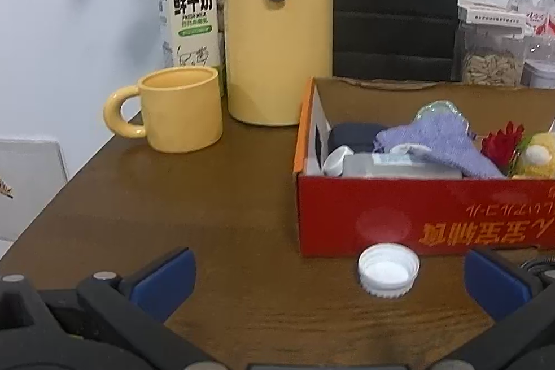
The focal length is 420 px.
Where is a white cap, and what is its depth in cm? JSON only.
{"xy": [388, 266], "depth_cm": 27.3}
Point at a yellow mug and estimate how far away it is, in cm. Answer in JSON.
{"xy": [180, 98], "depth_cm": 43.0}
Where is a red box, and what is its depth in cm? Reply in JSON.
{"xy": [344, 216], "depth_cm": 28.4}
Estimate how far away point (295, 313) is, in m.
0.25
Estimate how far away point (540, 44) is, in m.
0.67
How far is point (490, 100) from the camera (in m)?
0.48
